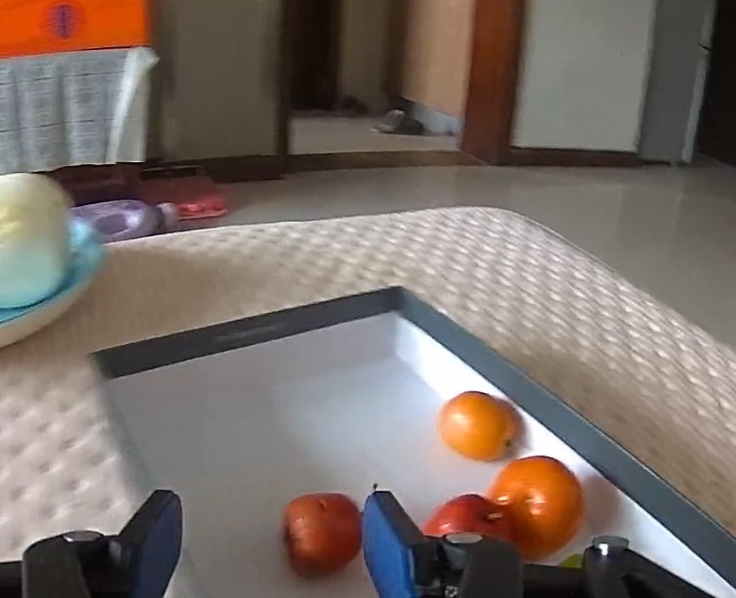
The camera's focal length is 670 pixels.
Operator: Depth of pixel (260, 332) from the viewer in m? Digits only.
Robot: 0.33
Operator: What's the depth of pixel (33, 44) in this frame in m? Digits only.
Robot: 1.44
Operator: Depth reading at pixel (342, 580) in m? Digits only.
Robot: 0.23
